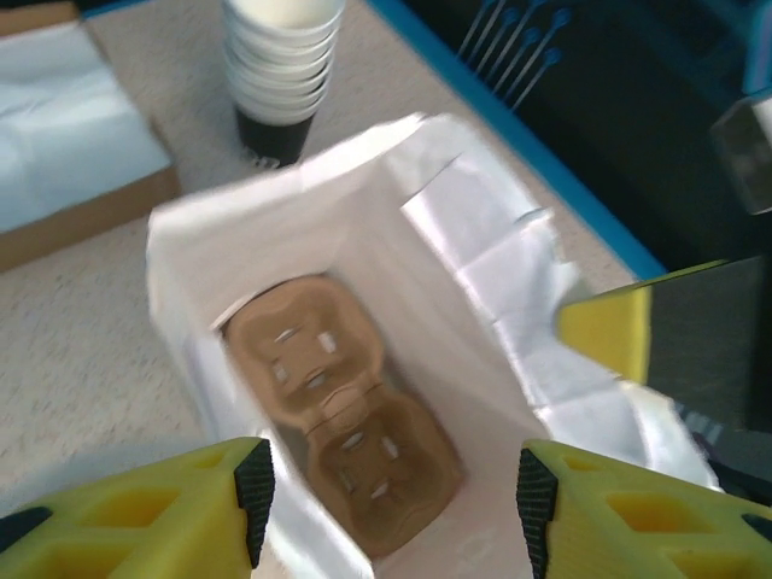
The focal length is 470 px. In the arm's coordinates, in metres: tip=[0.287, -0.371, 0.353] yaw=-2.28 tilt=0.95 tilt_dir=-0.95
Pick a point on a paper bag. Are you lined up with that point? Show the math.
Paper bag: at (408, 211)
Spot straight below the gripper: (267, 495)
Offset right in the picture ≈ 0.029 m
Offset up in the picture ≈ 0.109 m
Picture right, in the arm's axes = (cos(yaw), sin(yaw)) = (cos(-2.28), sin(-2.28)) = (-0.651, -0.759)
Picture up, in the arm's axes = (-sin(yaw), cos(yaw)) = (0.759, -0.651)
Move = offset right · picture right + offset up · picture up = 0.029 · (-0.651, -0.759) + 0.109 · (0.759, -0.651) = (0.064, -0.093) m
New position = tip + move = (0.287, -0.371) + (0.064, -0.093) = (0.351, -0.464) m
Distance to move = √(0.064² + (-0.093)²) = 0.113 m
Lined up (within 0.02 m)? 0.113 ≥ 0.02, so no
